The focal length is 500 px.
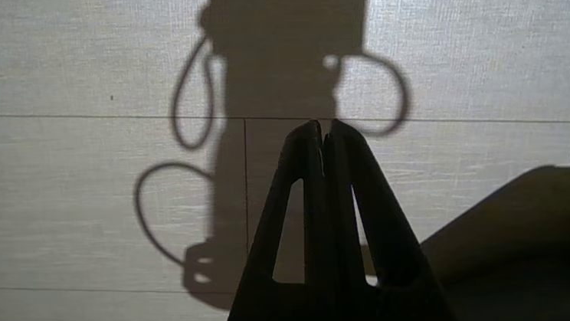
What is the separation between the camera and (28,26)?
0.418 meters

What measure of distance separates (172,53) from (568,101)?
35.1cm

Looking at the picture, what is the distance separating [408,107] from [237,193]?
0.583ft

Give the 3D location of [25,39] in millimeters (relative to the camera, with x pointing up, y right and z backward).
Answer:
(104, -223, -422)

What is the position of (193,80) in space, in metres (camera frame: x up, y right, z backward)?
(0.070, -0.080, -0.436)

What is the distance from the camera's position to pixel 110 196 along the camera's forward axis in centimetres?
48.2

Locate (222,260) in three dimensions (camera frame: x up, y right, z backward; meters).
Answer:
(-0.102, -0.064, -0.509)

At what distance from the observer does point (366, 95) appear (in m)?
0.441

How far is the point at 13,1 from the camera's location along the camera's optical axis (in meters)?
0.410

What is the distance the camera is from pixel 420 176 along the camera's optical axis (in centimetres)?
47.2

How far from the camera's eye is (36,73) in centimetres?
43.4

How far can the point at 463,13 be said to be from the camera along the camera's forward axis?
413 millimetres

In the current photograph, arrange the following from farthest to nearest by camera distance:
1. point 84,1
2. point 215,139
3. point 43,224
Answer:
point 43,224, point 215,139, point 84,1

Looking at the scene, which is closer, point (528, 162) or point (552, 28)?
point (552, 28)

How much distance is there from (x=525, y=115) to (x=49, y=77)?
0.426m

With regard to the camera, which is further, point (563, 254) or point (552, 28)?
point (563, 254)

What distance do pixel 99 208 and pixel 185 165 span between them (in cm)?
10.0

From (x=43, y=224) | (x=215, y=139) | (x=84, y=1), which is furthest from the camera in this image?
(x=43, y=224)

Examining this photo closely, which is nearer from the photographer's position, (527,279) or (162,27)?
(162,27)

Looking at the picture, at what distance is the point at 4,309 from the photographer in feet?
1.784

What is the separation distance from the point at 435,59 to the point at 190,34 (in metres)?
0.211

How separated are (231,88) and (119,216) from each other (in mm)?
174

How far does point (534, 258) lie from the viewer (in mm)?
505
